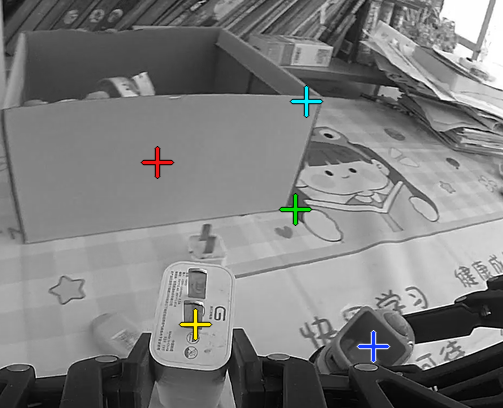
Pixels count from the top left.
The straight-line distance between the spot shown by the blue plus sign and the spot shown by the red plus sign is 193 millimetres.
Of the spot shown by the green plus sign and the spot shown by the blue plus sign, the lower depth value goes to the spot shown by the blue plus sign.
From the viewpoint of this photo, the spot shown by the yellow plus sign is 126 millimetres away.
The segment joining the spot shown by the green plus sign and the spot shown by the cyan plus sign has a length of 119 millimetres.
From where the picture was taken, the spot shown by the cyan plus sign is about 310 millimetres away.
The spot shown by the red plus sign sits 290 millimetres from the camera.
